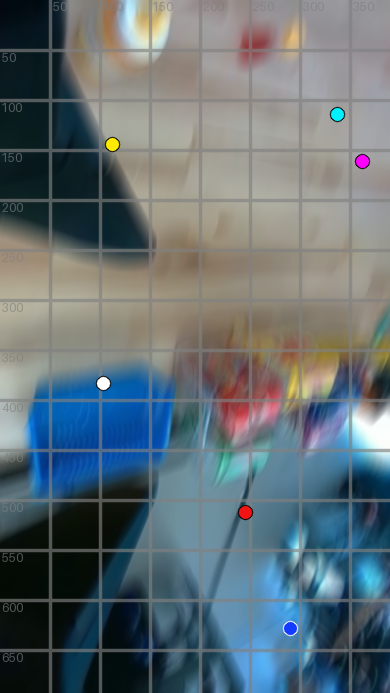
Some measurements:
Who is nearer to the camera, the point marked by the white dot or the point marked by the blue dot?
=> The point marked by the white dot
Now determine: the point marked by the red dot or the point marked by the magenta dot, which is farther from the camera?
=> The point marked by the red dot
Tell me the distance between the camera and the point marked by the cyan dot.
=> 39.6 centimetres
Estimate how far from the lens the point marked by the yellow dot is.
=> 30.2 centimetres
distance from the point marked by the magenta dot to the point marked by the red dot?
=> 273.4 centimetres
